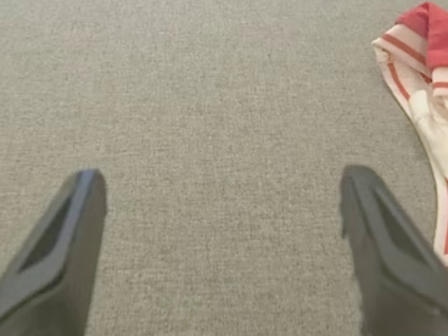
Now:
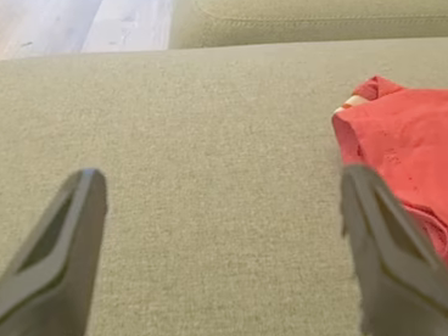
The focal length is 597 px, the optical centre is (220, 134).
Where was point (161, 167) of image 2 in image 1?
[163, 98]
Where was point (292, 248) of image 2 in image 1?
[314, 210]
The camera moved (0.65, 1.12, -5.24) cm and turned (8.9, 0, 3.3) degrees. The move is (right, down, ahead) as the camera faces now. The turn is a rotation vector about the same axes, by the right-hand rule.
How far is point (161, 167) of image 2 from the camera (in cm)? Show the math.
Same point in image 1: (163, 98)
Lens distortion: small
Without the rotation = (163, 98) rotated by (-8.9, 0, -3.3) degrees = (164, 194)
Disparity in y = 194 - 167 = 27 px
Pixels from centre = 194 - 134 = 60 px
Depth = (focal length · move down - pixels from centre · move ahead) / disparity = (597 · 1.12 - 60 · (-5.24)) / 27 = (668.64 - (-314.4)) / 27 = 983.04 / 27 = 36.4 cm
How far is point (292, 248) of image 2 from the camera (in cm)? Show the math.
Same point in image 1: (314, 210)
Lens distortion: small
Without the rotation = (314, 210) rotated by (-8.9, 0, -3.3) degrees = (324, 301)
Disparity in y = 301 - 248 = 53 px
Pixels from centre = 301 - 134 = 167 px
Depth = (focal length · move down - pixels from centre · move ahead) / disparity = (597 · 1.12 - 167 · (-5.24)) / 53 = (668.64 - (-875.08)) / 53 = 1543.72 / 53 = 29.1 cm
